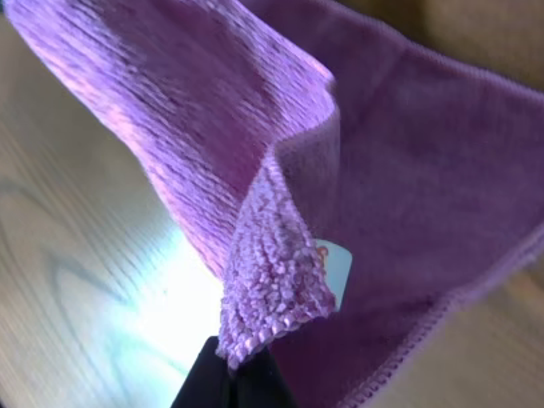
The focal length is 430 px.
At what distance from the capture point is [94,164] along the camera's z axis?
358mm

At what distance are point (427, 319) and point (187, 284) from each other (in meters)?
0.168

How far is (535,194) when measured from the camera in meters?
0.244

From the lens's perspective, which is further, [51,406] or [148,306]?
[51,406]

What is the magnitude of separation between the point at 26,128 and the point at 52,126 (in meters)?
0.037

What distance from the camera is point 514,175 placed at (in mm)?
248

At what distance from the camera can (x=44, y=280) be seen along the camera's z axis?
15.02 inches

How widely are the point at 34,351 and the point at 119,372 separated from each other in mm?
106

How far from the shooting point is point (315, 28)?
11.00 inches

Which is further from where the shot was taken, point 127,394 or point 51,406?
point 51,406

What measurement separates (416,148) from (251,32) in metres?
0.125

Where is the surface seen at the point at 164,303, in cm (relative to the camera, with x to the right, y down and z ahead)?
(-8.5, 7.8, 33.2)

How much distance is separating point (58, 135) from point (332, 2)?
259 millimetres

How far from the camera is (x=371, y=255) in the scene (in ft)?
0.868

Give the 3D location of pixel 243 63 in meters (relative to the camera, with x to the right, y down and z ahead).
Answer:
(-0.014, -0.066, 0.202)

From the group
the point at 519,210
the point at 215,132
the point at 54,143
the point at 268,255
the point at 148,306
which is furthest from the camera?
the point at 54,143

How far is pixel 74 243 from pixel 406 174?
0.279 meters

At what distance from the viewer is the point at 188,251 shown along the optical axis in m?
0.323

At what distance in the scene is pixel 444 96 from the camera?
0.260 m

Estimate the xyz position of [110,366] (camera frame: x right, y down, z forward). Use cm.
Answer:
(-13.8, 13.8, 35.3)

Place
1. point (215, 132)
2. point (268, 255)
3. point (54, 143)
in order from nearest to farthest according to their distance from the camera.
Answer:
point (268, 255) → point (215, 132) → point (54, 143)

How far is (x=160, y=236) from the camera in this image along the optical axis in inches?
13.12

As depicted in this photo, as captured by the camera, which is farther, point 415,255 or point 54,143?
point 54,143
